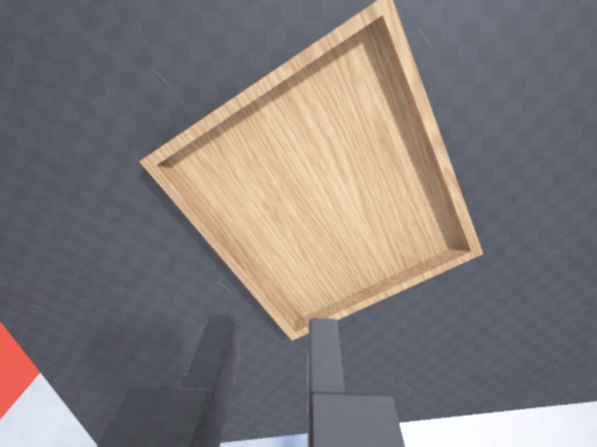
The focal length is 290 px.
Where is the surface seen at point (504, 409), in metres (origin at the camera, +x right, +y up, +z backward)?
(0.245, -0.221, -0.346)

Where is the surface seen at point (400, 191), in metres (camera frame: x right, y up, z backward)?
(0.076, 0.024, -0.216)

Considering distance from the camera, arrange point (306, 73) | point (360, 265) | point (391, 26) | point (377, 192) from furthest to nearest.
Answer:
point (360, 265) → point (377, 192) → point (306, 73) → point (391, 26)

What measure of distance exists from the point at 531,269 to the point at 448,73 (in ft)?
0.618

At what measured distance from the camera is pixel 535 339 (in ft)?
0.968

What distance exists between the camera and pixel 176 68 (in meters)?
0.179

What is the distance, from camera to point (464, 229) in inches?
8.56

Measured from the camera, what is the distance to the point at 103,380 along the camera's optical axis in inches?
11.83

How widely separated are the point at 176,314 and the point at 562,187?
13.20 inches

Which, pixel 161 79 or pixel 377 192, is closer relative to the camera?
pixel 161 79

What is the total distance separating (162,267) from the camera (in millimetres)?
242

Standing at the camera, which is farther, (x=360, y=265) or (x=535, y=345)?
(x=535, y=345)

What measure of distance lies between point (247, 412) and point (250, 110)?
325 millimetres

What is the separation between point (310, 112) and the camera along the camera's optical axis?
190 millimetres

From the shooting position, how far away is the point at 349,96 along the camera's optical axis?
0.186 m

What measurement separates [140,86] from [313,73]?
0.357 ft

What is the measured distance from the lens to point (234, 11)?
16.7cm
